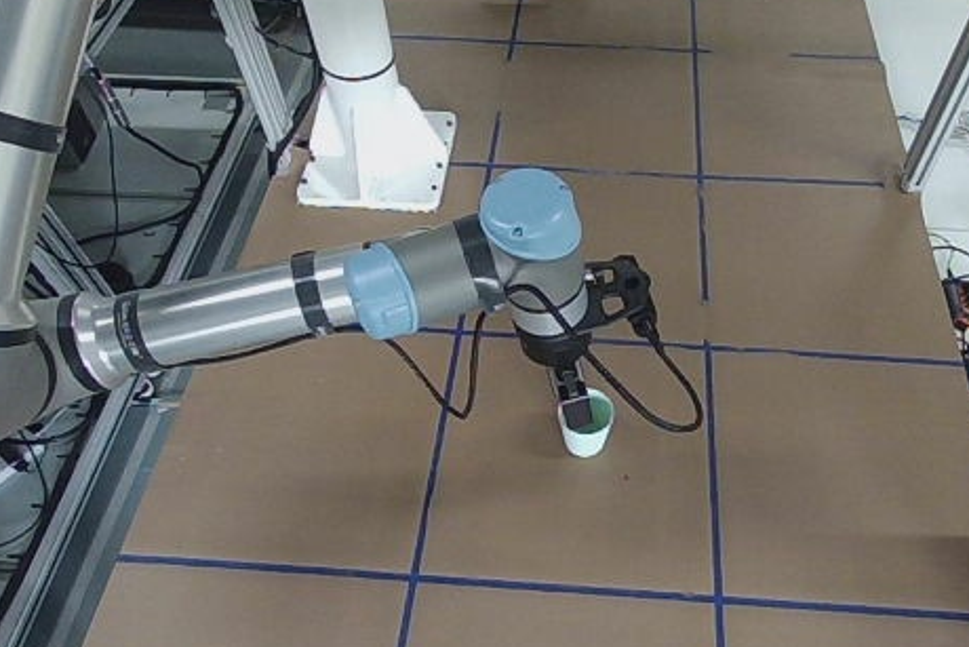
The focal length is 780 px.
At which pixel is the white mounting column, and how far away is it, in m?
(367, 142), 1.360 m
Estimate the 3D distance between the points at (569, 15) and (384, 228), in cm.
75.6
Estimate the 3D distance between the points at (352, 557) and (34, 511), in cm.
127.6
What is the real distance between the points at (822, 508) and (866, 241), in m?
0.538
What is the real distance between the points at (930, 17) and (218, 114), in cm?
223.5
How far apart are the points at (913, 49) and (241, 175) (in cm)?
208.2
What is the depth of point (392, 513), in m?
1.075
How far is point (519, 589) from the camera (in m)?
1.014
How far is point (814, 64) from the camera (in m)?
1.666
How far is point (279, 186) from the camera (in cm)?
144.7
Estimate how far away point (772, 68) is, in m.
1.664
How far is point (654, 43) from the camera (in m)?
1.718
